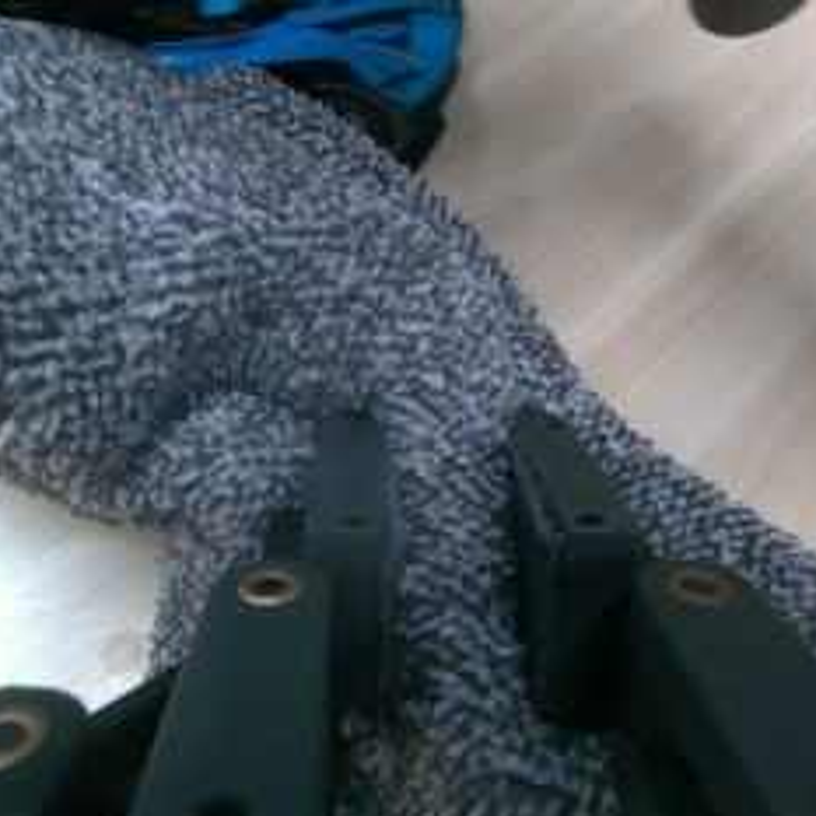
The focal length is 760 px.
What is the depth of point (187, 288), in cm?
8.7
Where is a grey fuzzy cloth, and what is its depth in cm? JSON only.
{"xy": [57, 299], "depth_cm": 8.2}
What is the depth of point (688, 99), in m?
0.181
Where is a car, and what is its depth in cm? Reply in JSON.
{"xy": [323, 43], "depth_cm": 13.2}
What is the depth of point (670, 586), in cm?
7.1
